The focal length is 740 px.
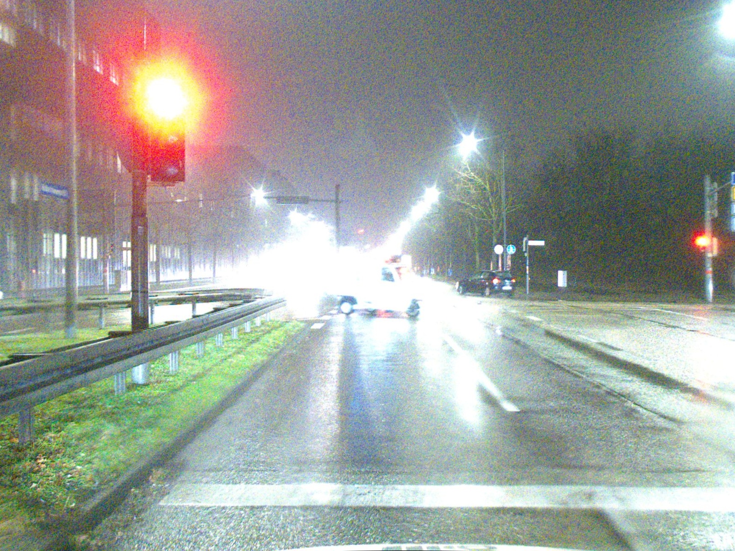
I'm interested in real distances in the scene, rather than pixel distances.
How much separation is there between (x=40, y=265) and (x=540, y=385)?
50225 millimetres

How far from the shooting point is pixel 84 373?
5720mm

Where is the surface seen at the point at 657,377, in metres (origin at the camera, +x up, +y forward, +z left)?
(-1.42, 10.64, -4.22)

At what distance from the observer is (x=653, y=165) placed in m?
54.6

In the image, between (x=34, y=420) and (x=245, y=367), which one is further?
(x=245, y=367)

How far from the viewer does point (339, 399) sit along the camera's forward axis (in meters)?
9.08

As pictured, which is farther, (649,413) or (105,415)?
(649,413)

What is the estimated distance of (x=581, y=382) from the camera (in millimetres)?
10249

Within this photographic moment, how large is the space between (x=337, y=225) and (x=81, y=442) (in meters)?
40.1

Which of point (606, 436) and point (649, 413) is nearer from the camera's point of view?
point (606, 436)

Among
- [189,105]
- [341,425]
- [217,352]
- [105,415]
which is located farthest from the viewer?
[217,352]

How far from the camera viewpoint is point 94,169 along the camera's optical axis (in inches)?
2488

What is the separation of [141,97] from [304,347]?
679 centimetres

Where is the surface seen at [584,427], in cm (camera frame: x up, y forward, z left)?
(-147, 745, -220)

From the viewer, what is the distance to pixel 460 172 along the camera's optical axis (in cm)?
5696

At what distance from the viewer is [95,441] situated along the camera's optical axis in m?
5.61

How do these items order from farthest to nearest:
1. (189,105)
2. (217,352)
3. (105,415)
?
(217,352)
(189,105)
(105,415)

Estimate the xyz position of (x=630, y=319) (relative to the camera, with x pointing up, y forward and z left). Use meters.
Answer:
(-1.23, 21.32, -7.69)

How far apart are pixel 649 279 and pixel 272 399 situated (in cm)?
4556

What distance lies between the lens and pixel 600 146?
2713 inches

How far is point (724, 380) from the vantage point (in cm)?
1037

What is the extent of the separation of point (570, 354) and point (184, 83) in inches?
328

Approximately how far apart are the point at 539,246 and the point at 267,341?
34.6m
